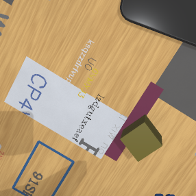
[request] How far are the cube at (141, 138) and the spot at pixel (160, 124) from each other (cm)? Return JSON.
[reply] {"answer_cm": 2.9}
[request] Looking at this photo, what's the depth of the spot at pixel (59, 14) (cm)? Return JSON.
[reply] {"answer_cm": 23.8}
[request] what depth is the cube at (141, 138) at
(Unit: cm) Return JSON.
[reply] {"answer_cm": 22.1}
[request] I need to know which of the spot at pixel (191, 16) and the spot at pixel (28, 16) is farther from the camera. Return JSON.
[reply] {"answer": "spot at pixel (28, 16)"}
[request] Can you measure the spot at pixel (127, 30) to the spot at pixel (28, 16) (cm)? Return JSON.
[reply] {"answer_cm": 8.1}
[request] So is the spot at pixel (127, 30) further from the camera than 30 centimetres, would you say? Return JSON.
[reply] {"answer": false}
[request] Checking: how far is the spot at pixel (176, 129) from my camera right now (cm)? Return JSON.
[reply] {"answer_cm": 23.9}
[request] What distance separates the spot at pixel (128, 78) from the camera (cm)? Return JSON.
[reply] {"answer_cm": 23.8}
